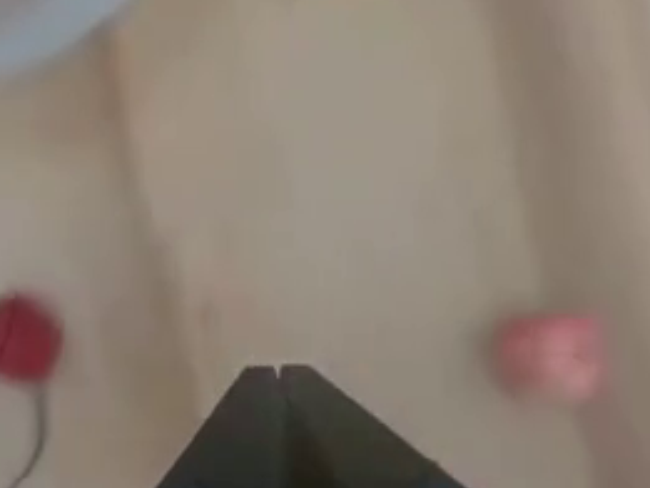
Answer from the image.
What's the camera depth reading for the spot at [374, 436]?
84 mm

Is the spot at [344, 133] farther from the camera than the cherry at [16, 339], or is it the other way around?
the spot at [344, 133]

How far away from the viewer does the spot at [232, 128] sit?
245 mm

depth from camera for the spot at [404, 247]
248 mm

